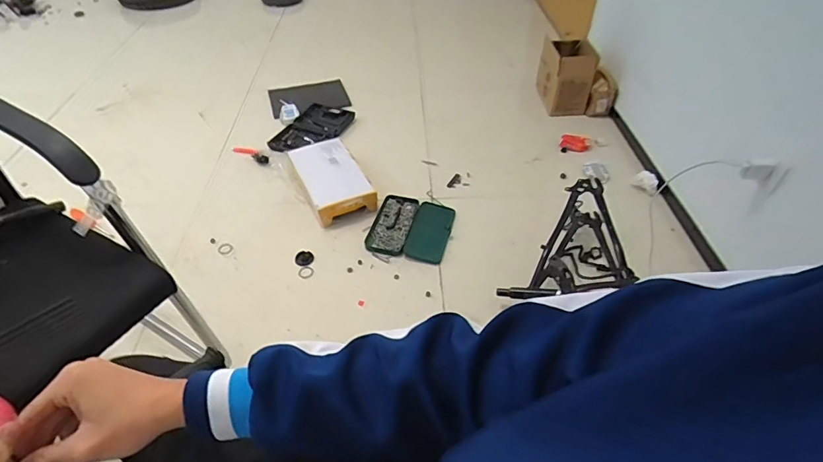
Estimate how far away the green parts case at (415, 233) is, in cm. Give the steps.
Edge pixels: (373, 222), (449, 238)
Actual size ≈ 25.2 cm
Size in the image = √((449 − 373)² + (238 − 222)²) = 78 px
Focal length ≈ 460 px
Distance = focal length × actual size / size in the image = 460 × 25.2 / 78 = 148.6 cm
